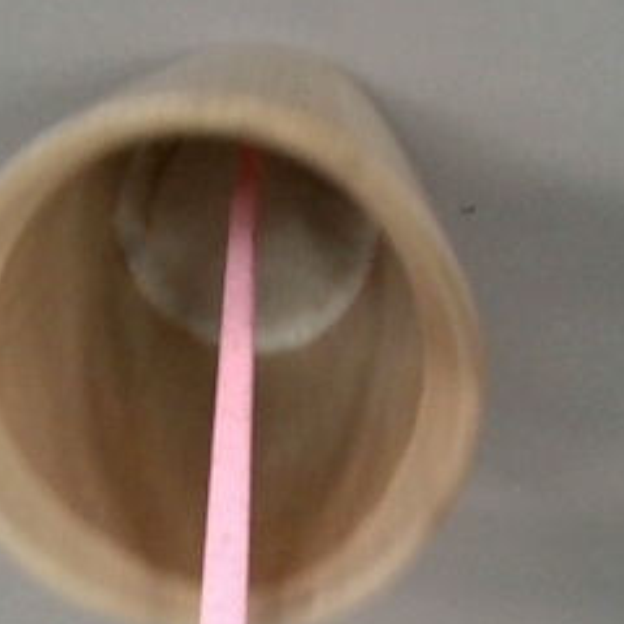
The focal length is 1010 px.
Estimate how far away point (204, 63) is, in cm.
21.6
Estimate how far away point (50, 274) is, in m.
0.192
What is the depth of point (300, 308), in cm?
26.3
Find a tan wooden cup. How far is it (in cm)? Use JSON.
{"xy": [68, 334], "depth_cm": 20.1}
